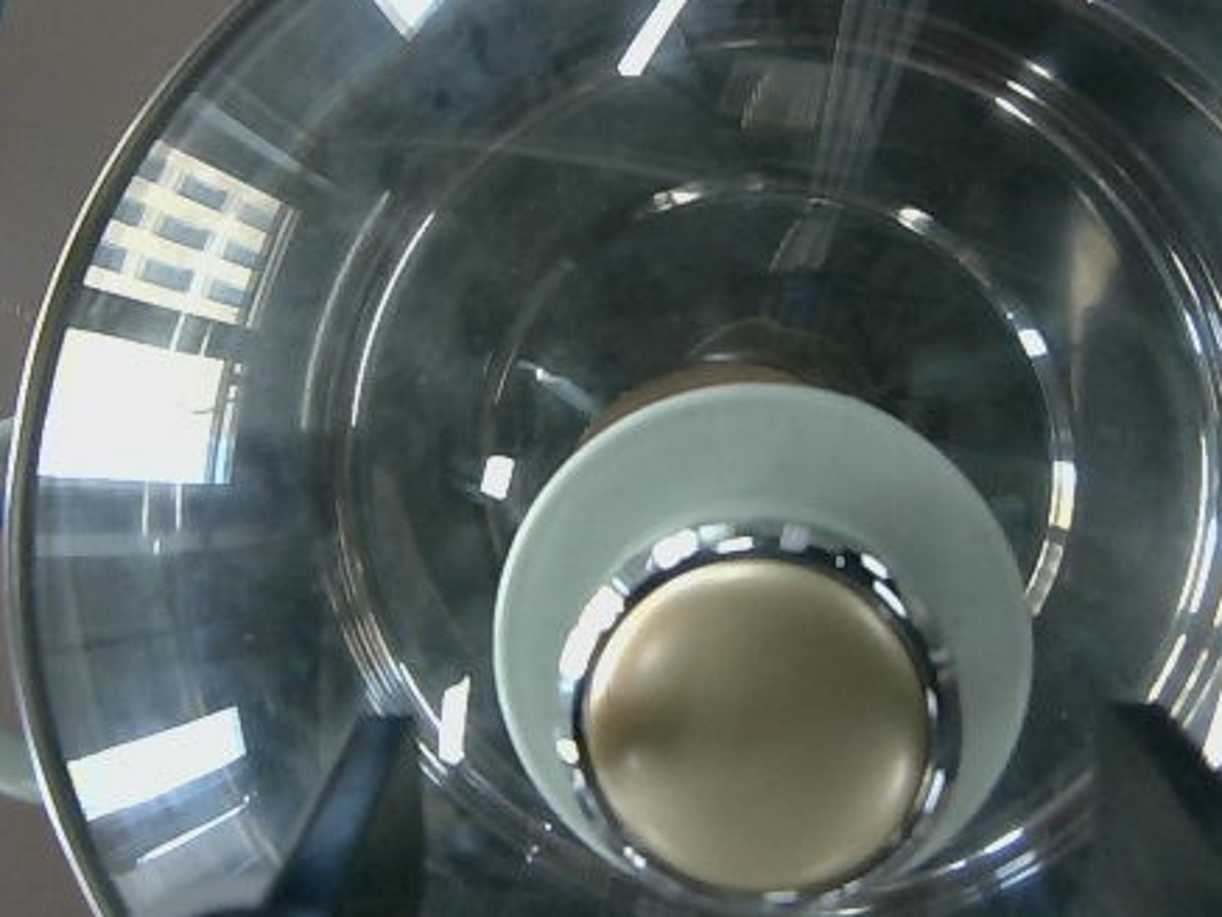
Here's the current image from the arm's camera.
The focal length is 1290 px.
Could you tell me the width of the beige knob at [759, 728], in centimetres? 3.8 centimetres
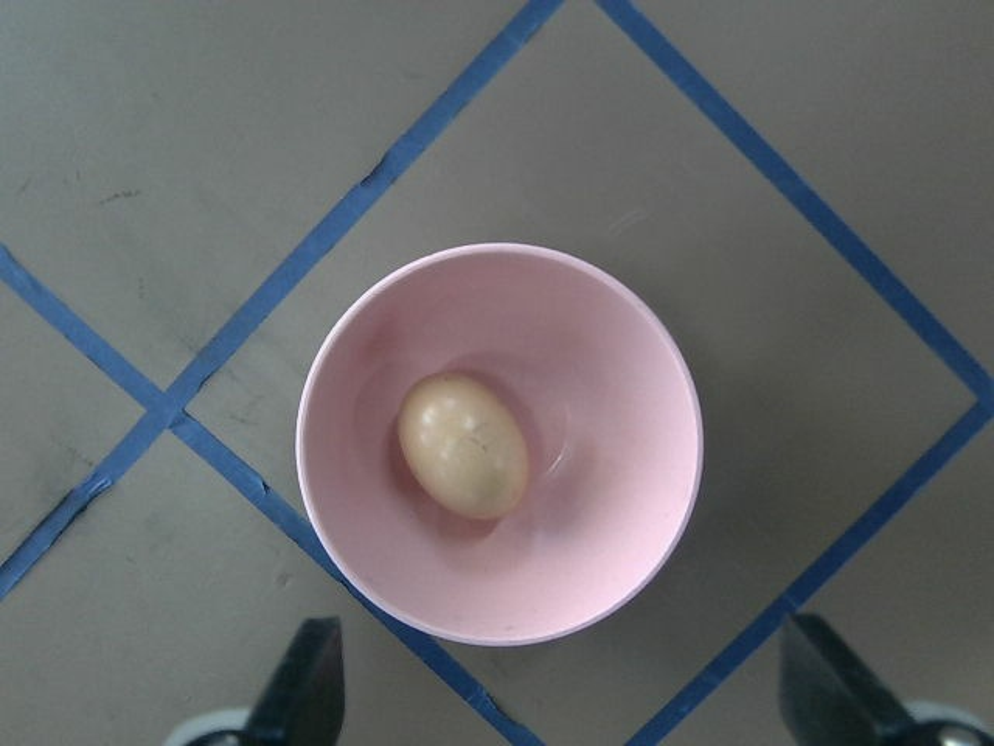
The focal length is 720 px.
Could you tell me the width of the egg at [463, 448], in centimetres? 5.8 centimetres
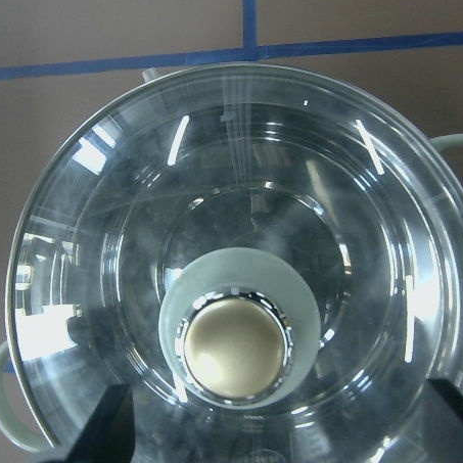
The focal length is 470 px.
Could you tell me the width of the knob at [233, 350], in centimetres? 3.8 centimetres
